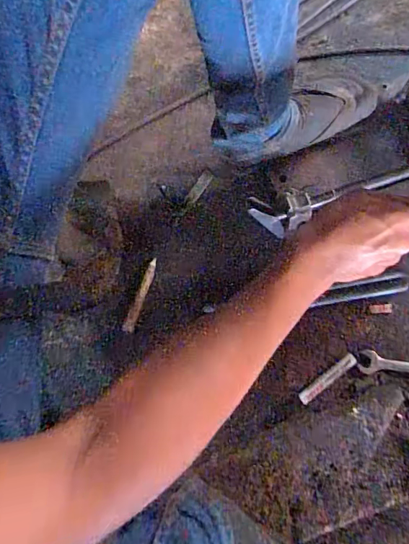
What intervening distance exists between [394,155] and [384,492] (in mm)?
451

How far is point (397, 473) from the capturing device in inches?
23.05

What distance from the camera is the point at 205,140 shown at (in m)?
0.744

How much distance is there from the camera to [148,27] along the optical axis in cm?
79.8

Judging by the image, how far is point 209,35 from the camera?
1.353 ft

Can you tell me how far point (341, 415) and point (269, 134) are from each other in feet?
1.307

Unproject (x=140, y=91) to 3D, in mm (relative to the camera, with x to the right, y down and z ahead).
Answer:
(-121, -339, 780)

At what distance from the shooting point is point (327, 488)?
598 mm

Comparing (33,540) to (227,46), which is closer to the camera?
(33,540)

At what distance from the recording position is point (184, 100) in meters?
0.758

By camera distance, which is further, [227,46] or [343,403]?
[343,403]

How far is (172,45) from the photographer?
786 millimetres

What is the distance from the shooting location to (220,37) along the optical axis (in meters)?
0.408

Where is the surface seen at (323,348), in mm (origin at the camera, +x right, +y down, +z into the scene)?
(183, 113, 668)

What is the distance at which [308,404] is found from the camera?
2.100 feet

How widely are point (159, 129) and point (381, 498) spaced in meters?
0.651

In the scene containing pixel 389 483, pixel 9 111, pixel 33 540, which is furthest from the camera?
pixel 389 483

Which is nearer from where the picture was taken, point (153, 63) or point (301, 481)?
point (301, 481)

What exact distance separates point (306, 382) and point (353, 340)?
96 mm

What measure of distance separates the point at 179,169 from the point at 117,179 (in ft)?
0.351

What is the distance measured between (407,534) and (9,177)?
673 mm

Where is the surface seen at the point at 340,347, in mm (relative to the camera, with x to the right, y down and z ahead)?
(207, 111, 663)

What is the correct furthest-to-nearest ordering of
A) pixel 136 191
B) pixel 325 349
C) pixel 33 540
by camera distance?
pixel 136 191 > pixel 325 349 > pixel 33 540
